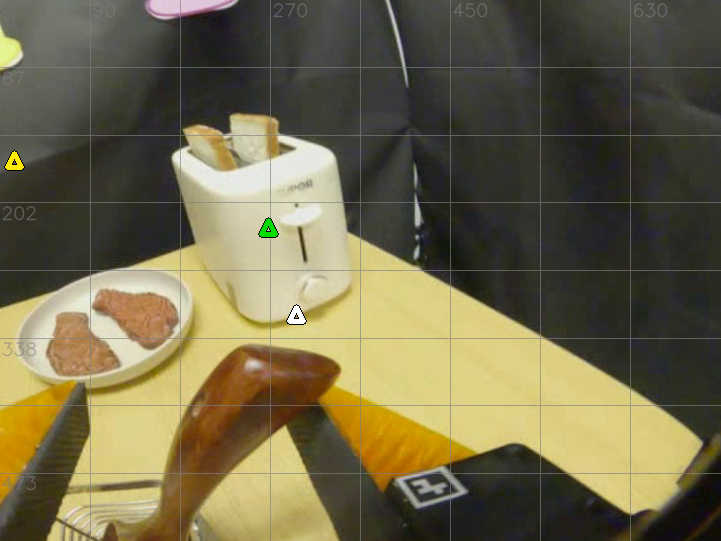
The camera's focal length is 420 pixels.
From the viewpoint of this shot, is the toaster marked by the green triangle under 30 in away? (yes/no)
Yes

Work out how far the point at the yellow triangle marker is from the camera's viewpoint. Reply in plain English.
The distance between the lens and the point at the yellow triangle marker is 16.2 in.

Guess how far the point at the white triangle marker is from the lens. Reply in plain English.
The point at the white triangle marker has a depth from the camera of 15.4 in.

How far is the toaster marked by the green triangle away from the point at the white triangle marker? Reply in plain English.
A string stretched from the toaster marked by the green triangle to the point at the white triangle marker would measure 4.4 in.

